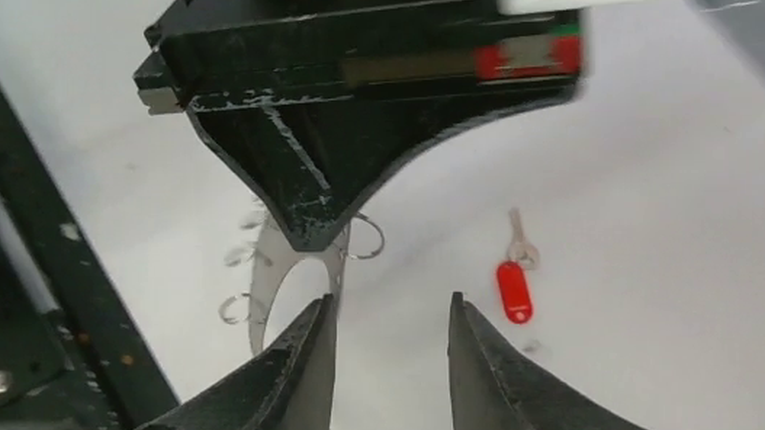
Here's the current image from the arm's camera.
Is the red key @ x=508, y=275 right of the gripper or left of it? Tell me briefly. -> Should be right.
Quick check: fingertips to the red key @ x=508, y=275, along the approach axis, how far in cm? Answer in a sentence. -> I'd say 19.6 cm.
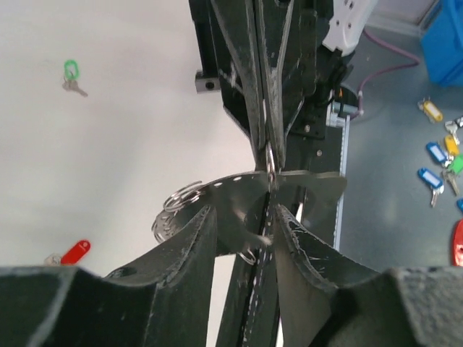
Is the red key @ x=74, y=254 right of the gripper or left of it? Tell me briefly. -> Should be left.
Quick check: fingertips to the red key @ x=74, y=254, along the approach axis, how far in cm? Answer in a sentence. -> I'd say 12.3 cm.
